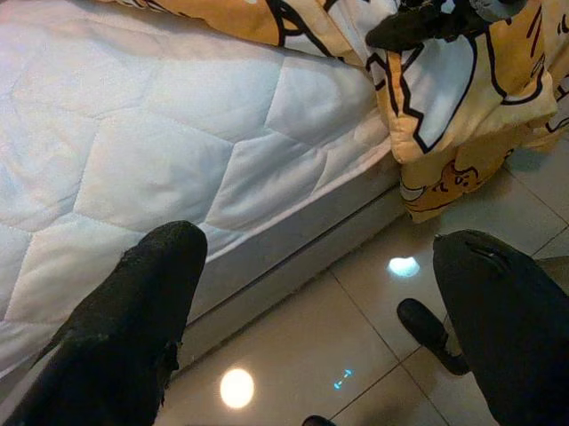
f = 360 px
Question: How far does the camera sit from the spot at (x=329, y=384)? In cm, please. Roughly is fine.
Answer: 77 cm.

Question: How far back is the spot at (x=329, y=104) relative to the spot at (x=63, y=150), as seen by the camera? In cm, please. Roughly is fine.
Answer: 5 cm.

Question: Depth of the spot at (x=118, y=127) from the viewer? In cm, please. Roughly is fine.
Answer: 32 cm.

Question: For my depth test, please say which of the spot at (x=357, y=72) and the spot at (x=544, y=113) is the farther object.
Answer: The spot at (x=544, y=113).

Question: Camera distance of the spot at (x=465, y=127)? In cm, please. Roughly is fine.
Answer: 38 cm.

